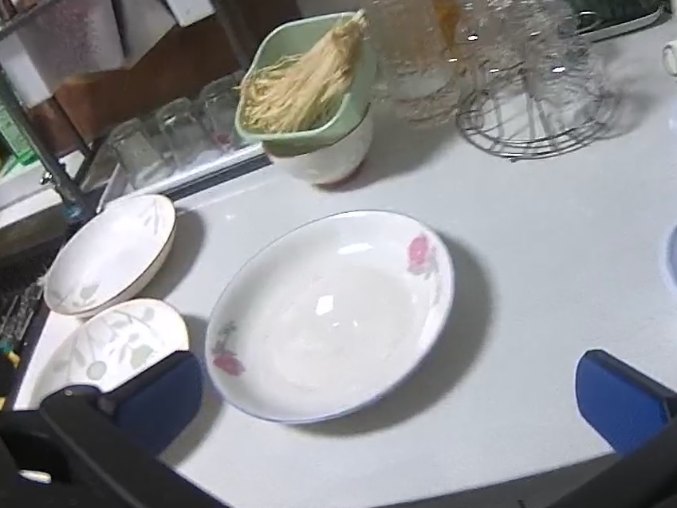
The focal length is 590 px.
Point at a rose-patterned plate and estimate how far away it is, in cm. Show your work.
Location: (333, 313)
Edges: (220, 394), (442, 241)
Span in the image = sqrt((442 - 220)^2 + (394 - 241)^2) = 270 px
Real span: about 20.2 cm
Depth = focal length * real span / span in the image = 590 * 20.2 / 270 = 44.1 cm
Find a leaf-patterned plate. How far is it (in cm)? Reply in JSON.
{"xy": [114, 348], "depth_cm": 51.1}
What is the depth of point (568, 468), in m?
0.318
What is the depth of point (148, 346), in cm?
50.2
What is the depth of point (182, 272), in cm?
59.0
